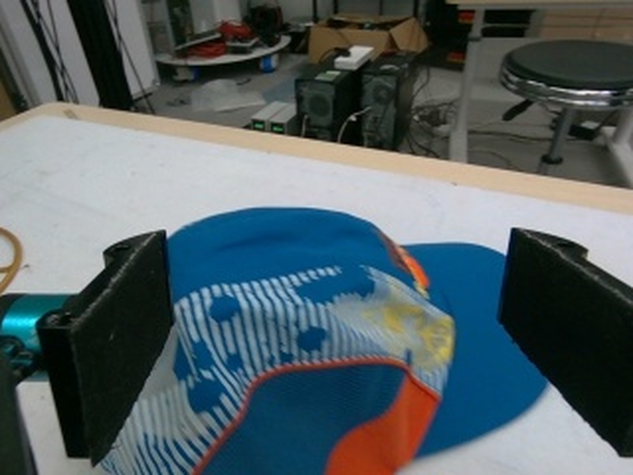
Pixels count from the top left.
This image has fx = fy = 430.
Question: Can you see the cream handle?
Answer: no

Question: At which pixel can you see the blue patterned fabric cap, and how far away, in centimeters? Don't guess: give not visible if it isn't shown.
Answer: (307, 327), 15.8 cm

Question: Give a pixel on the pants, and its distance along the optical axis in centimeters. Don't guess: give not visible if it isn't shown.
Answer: not visible

